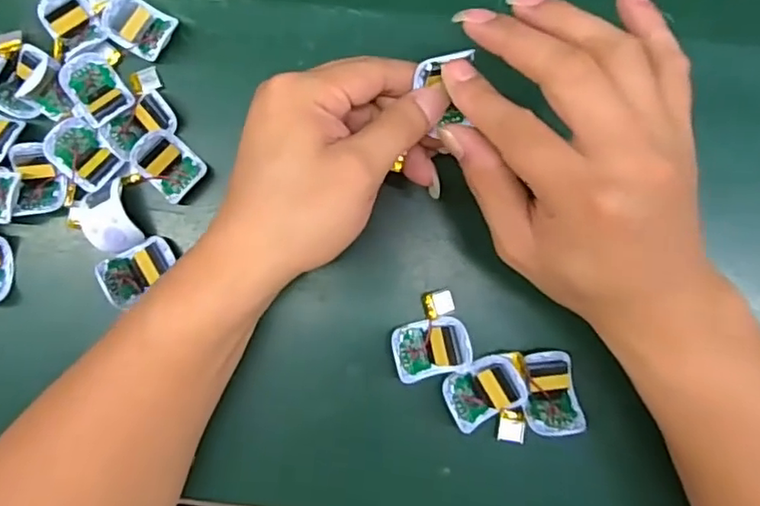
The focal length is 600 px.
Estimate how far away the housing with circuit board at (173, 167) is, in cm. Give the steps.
Edge pixels: (139, 139), (193, 189)
Physical size ≈ 4.3 cm
Size in pixels = sqrt((193 - 139)^2 + (189 - 139)^2) = 74 px
Depth = focal length * physical size / size in pixels = 600 * 4.3 / 74 = 34.9 cm
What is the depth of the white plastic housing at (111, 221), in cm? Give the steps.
Edge pixels: (95, 192), (122, 253)
Physical size ≈ 3.8 cm
Size in pixels = sqrt((122 - 95)^2 + (253 - 192)^2) = 67 px
Depth = focal length * physical size / size in pixels = 600 * 3.8 / 67 = 34.0 cm
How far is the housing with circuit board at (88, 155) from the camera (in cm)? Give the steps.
Edge pixels: (54, 126), (106, 182)
Physical size ≈ 4.5 cm
Size in pixels = sqrt((106 - 54)^2 + (182 - 126)^2) = 76 px
Depth = focal length * physical size / size in pixels = 600 * 4.5 / 76 = 35.5 cm
